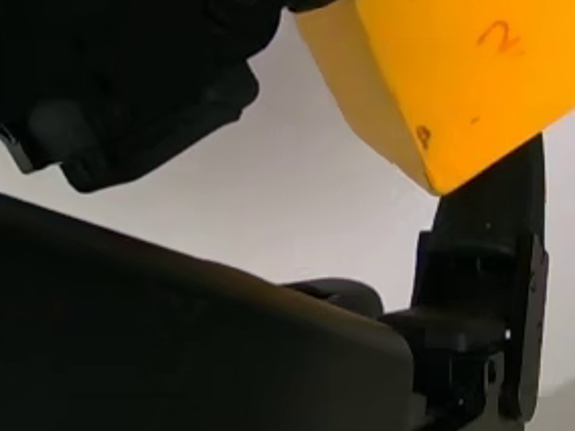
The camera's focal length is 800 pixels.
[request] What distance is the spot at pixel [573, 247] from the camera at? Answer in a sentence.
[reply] It's about 51.9 cm away.
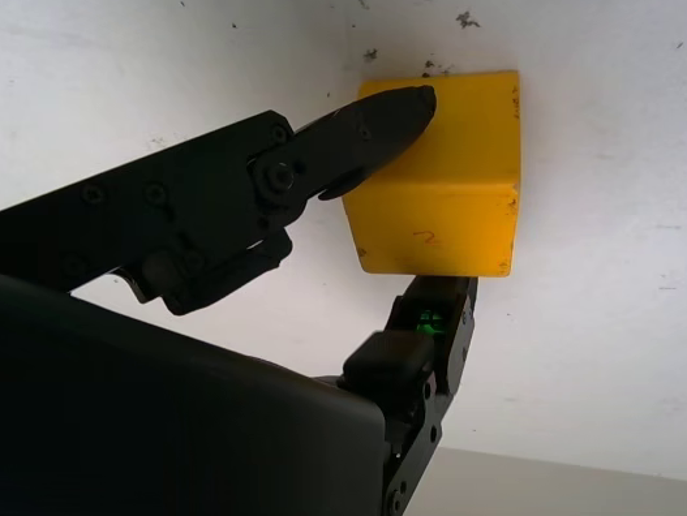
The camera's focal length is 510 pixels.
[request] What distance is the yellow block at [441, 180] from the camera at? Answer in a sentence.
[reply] It's about 12.6 cm away.
